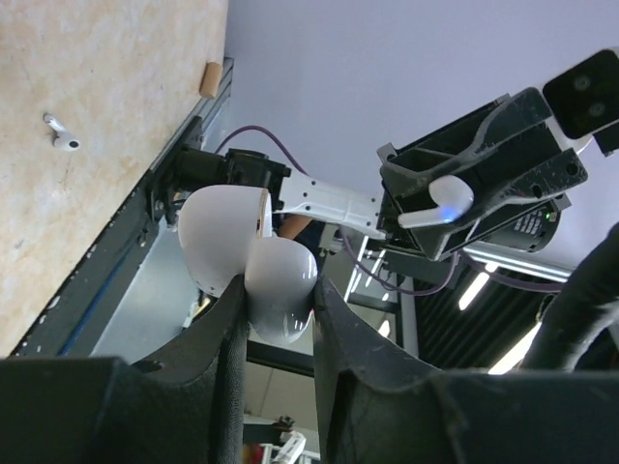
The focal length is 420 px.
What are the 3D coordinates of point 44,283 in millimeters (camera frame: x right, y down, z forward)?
(-213, 42, 321)

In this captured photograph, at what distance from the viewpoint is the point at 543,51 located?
2.362 feet

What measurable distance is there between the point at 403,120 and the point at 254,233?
75.4 centimetres

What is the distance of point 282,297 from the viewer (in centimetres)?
12.5

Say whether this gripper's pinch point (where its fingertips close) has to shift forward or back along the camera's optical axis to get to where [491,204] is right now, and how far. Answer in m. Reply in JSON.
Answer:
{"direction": "forward", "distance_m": 0.064}

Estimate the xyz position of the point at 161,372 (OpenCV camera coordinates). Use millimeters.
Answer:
(-25, 23, 68)

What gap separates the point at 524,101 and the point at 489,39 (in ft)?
1.829

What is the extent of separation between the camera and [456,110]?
80.3cm

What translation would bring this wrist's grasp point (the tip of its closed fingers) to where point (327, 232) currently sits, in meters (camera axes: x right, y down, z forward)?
(0.059, -0.018, 1.069)

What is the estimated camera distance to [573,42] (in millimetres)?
705

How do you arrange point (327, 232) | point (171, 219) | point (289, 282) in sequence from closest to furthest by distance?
1. point (289, 282)
2. point (171, 219)
3. point (327, 232)

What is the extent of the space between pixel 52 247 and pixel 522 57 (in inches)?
30.11

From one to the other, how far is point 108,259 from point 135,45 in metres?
0.218

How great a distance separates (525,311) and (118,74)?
371.7cm

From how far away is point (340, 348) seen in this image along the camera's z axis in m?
0.088

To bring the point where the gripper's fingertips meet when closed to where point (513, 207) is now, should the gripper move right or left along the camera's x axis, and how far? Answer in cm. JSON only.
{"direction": "right", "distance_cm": 13.1}

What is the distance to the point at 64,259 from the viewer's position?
0.345 metres

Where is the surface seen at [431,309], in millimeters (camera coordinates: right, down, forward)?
(1405, 901, 4935)

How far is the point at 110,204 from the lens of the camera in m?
0.411

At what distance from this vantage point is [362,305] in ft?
19.134

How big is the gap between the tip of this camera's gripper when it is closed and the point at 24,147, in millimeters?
219

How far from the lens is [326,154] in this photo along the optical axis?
35.38 inches

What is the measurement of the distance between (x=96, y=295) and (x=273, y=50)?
550mm

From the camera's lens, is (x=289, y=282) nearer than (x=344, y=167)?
Yes

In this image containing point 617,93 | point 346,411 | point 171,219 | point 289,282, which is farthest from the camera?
point 171,219

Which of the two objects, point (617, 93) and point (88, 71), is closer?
point (617, 93)

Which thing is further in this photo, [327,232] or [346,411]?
[327,232]
